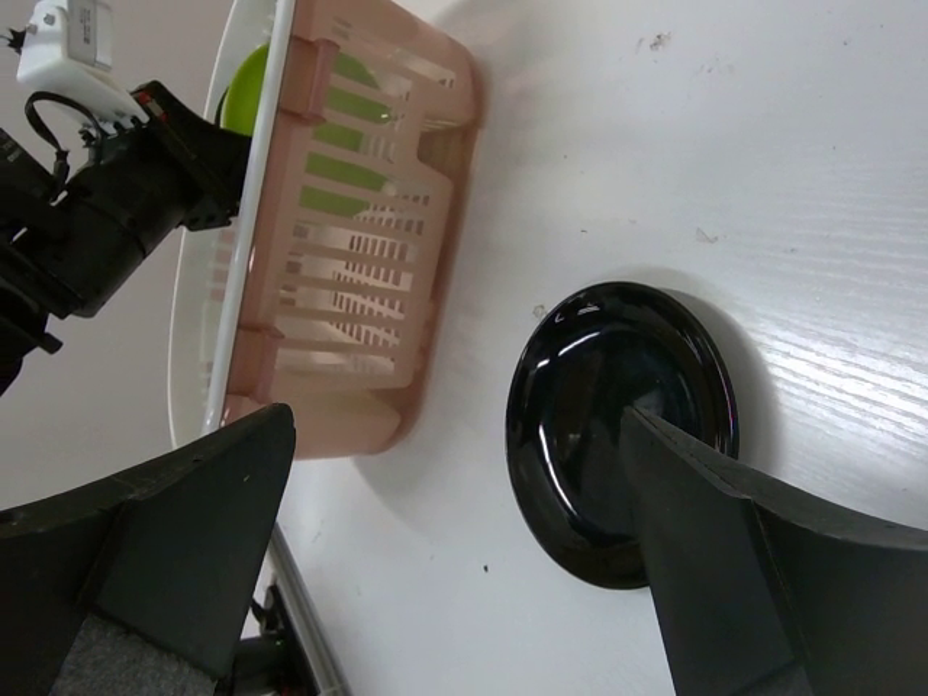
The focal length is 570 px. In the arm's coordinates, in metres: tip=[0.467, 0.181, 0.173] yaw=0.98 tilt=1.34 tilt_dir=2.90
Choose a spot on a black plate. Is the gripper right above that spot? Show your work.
Black plate: pixel (619, 344)
Going straight down, the gripper lands at: (766, 452)
Error right in the image ≈ -0.062 m
Error up in the image ≈ 0.058 m
Image right, in the arm's axes = (cos(yaw), sin(yaw)) = (cos(0.98), sin(0.98)) = (0.557, 0.830)
Image up, in the arm's axes = (-sin(yaw), cos(yaw)) = (-0.830, 0.557)
Move = error right * image right + error up * image up = -0.062 * (0.557, 0.830) + 0.058 * (-0.830, 0.557) = (-0.083, -0.019) m
New position = tip + move = (0.467, 0.181) + (-0.083, -0.019) = (0.384, 0.162) m
Distance to move = sqrt((-0.083)^2 + (-0.019)^2) = 0.085 m
Lined up (within 0.02 m)? 0.085 >= 0.02, so no
